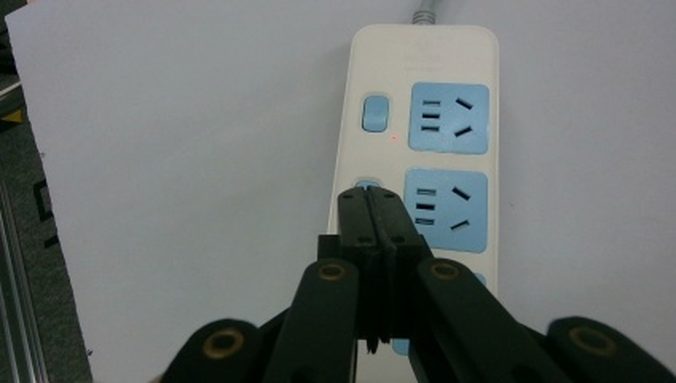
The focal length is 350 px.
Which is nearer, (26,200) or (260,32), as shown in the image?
(260,32)

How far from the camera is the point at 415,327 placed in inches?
2.96

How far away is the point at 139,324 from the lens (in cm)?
18.0

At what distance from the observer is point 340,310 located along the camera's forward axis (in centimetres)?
6.1

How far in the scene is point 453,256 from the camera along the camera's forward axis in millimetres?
140

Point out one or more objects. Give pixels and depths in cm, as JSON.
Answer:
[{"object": "strip", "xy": [423, 61], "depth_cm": 16.4}]

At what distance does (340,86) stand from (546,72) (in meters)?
0.112

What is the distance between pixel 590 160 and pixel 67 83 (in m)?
0.317

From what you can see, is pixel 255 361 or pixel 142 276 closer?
pixel 255 361

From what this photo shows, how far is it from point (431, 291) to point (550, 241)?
5.08 inches

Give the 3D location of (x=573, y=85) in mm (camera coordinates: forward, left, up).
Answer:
(182, -125, 56)

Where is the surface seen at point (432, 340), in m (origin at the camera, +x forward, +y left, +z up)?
(0.067, -0.018, -0.029)

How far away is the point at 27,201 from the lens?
112.2 centimetres

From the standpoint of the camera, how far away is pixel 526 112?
18.2cm

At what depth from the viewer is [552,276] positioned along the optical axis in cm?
16.0

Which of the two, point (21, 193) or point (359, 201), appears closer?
point (359, 201)

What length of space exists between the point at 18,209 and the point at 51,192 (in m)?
1.260

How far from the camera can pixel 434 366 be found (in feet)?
0.219
